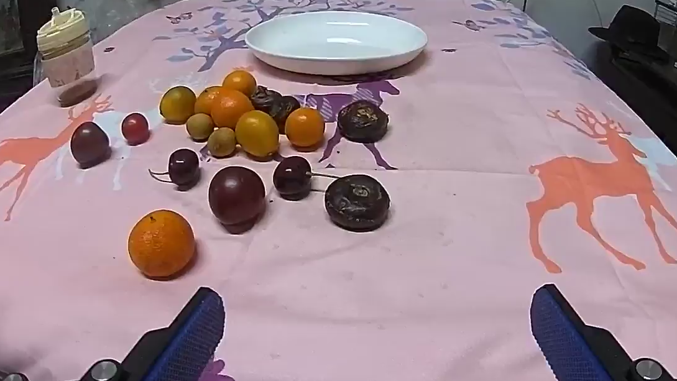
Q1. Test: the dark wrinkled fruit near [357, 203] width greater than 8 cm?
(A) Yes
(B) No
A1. B

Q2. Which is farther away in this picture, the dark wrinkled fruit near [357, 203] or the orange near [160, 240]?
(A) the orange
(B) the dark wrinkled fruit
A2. B

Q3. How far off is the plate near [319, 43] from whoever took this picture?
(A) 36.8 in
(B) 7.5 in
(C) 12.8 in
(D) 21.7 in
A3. D

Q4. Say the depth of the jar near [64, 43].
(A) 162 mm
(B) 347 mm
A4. B

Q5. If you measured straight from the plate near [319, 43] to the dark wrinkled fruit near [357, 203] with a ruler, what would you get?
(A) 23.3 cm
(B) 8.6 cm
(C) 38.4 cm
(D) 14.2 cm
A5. C

